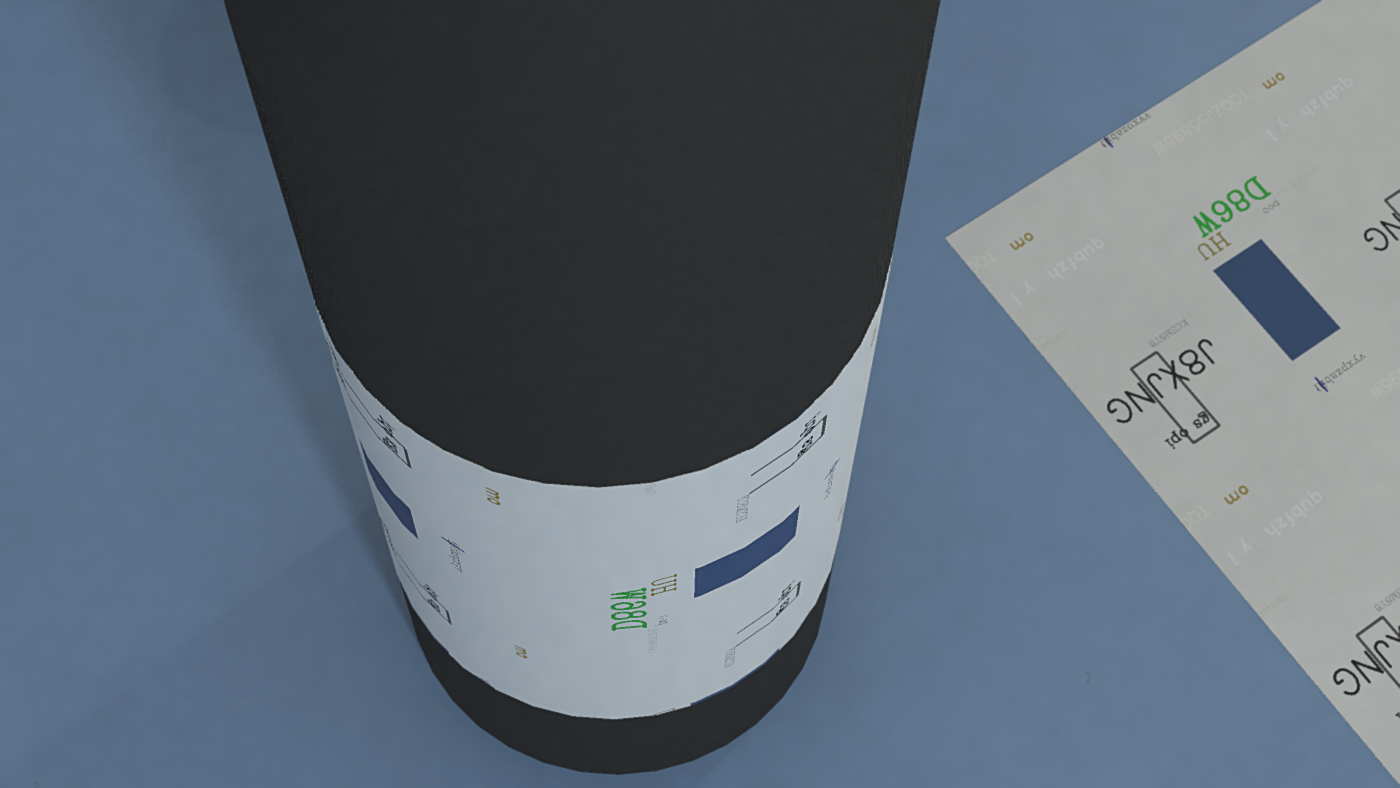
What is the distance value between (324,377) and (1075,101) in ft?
0.598

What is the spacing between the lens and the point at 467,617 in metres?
0.406

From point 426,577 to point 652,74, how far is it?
17.2 cm

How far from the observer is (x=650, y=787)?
47.2cm

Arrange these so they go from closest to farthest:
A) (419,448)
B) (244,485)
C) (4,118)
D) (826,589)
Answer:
1. (419,448)
2. (826,589)
3. (244,485)
4. (4,118)

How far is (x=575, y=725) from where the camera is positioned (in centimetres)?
44.3

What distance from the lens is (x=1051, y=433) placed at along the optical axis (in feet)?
1.657

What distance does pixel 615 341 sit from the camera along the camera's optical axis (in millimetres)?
289

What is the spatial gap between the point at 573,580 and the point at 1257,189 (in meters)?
0.231

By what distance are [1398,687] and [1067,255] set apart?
117mm

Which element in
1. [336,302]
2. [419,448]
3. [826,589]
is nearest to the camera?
[336,302]

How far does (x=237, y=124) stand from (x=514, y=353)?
260 mm

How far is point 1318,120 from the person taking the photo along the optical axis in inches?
21.18

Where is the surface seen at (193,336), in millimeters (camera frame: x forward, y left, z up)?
(512, 111, 13)

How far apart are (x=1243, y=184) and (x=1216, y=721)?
127mm

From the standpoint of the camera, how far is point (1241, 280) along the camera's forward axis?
1.709ft

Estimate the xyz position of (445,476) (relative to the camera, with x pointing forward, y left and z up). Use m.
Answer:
(0.344, 0.037, -0.012)

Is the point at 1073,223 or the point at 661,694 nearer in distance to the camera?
the point at 661,694

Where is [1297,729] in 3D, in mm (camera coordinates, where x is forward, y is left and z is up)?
(479, -122, -69)

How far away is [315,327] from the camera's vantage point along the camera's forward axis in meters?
0.513

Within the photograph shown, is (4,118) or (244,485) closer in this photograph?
(244,485)

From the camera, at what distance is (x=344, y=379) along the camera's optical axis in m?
0.349

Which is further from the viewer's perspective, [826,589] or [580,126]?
[826,589]
